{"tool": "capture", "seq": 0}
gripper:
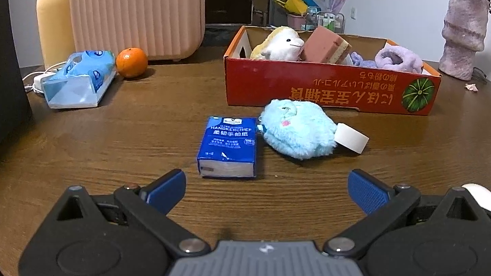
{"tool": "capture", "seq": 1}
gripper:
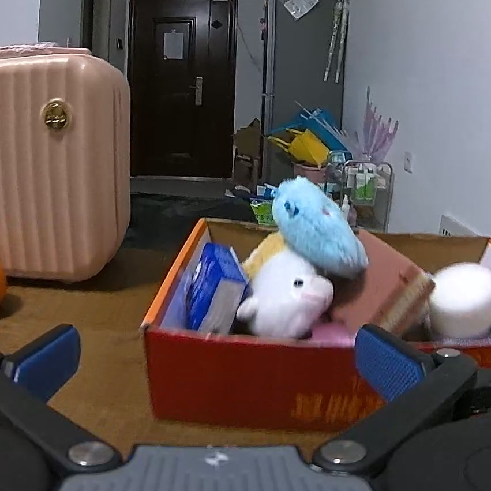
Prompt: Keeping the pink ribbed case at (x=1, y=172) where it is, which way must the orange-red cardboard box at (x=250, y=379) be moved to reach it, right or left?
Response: left

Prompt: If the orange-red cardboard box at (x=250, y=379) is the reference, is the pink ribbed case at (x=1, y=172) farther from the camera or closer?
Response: farther

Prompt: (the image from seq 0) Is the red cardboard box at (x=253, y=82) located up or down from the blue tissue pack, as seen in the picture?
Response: up

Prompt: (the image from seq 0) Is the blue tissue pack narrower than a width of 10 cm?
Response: yes

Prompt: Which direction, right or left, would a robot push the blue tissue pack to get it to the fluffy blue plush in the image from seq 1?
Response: right

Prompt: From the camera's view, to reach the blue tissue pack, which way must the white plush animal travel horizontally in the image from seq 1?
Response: left

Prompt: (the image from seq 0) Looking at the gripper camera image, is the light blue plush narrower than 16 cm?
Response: yes

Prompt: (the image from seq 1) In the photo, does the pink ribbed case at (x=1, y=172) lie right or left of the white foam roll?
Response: left

